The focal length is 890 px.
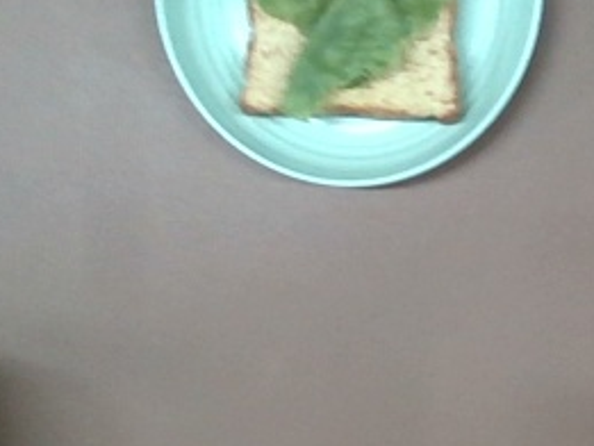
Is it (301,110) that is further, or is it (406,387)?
(406,387)

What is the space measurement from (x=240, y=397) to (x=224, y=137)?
5.83 inches

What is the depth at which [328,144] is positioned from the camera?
494 millimetres

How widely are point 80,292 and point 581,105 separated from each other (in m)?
0.304

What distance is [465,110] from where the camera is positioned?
470 mm

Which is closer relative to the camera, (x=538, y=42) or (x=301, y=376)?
(x=538, y=42)

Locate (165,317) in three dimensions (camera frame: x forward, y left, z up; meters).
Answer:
(0.530, 0.075, -0.056)

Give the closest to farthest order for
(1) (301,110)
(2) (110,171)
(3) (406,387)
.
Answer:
(1) (301,110), (3) (406,387), (2) (110,171)

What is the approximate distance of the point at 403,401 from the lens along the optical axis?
0.500 meters

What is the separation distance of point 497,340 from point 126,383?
220 millimetres

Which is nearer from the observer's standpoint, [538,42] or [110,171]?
[538,42]

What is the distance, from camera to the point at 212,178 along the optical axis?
0.519m

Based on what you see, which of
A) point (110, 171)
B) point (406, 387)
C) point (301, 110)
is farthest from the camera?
point (110, 171)

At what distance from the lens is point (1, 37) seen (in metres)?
0.542

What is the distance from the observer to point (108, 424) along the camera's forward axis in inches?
21.37

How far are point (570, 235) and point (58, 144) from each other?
0.956ft

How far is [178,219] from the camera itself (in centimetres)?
52.5

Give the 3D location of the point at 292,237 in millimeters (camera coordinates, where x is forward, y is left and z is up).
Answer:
(510, 1, -9)

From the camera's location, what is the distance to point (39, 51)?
1.762 ft

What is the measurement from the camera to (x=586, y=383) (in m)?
0.474

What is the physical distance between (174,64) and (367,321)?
169mm

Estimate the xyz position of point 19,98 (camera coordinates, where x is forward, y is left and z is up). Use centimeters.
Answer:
(54.2, 15.1, 6.6)

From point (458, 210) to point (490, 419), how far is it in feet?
0.396
